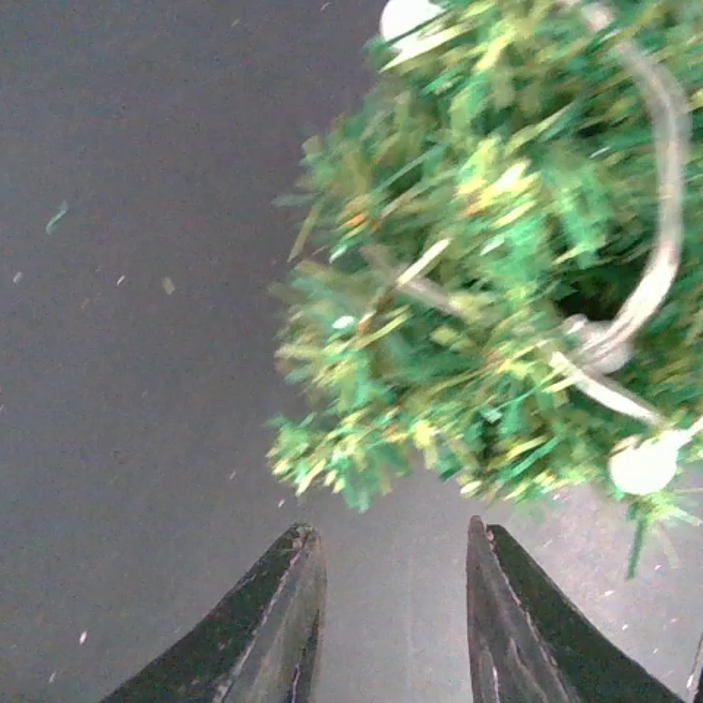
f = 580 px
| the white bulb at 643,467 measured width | 17 millimetres |
